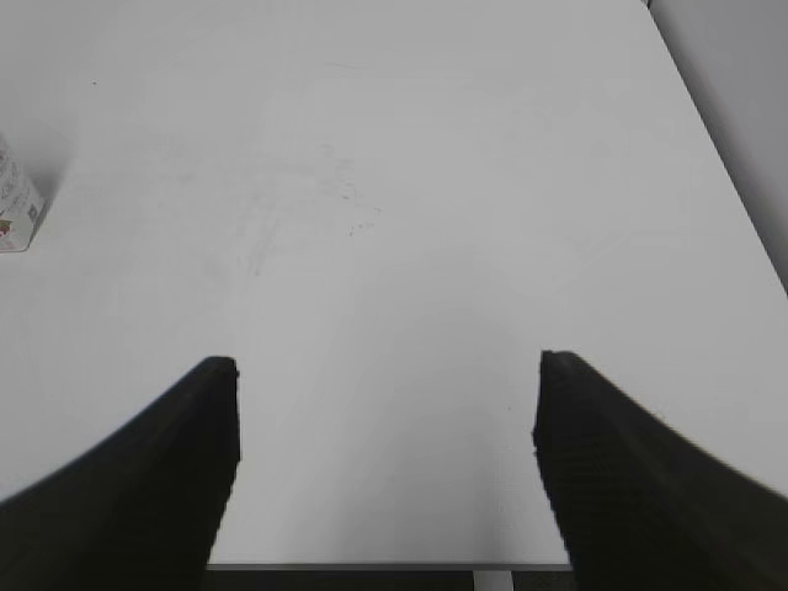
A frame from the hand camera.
Relative to my fingers, the bottle is on my left.
The picture puts the bottle at a depth of 43 cm.
